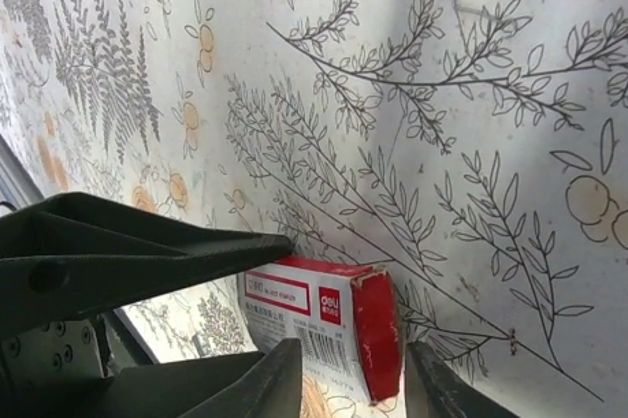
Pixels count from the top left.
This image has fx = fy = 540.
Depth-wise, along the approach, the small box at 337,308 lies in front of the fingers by 1.0 cm.
